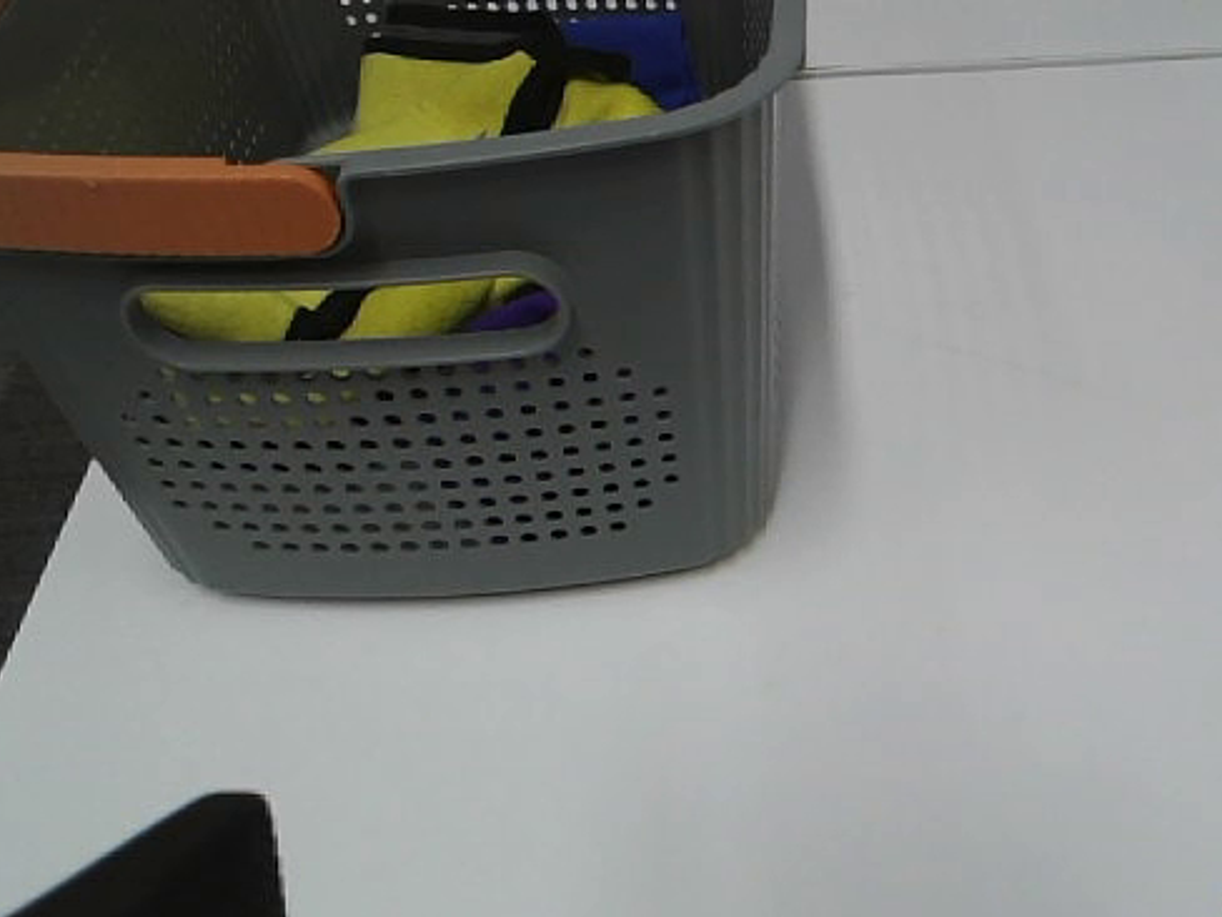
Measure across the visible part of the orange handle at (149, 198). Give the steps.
Physical size ≈ 2.2 cm
Edge pixels: (148, 257), (151, 157)
Size in pixels = √((151 - 148)² + (257 - 157)²) = 100 px
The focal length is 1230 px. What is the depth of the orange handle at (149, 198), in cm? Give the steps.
Distance from the camera = focal length · physical size / size in pixels = 1230 · 2.2 / 100 = 27.1 cm
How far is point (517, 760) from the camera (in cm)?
37.6
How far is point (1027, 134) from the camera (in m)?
0.57
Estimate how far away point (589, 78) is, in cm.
48.4
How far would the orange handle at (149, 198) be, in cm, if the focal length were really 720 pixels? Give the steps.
Distance from the camera = focal length · physical size / size in pixels = 720 · 2.2 / 100 = 15.8 cm
